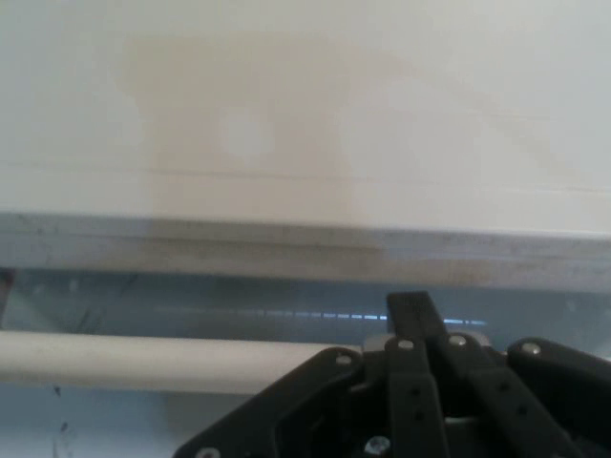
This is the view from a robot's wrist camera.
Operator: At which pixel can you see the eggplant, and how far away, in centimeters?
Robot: I can't answer that: there isn't an eggplant in the photo.
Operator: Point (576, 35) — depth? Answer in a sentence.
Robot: I'd estimate 25.2 cm.
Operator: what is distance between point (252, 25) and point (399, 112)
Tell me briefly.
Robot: 7.5 cm or so.
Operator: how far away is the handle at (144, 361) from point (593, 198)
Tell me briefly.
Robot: 17.2 cm or so.
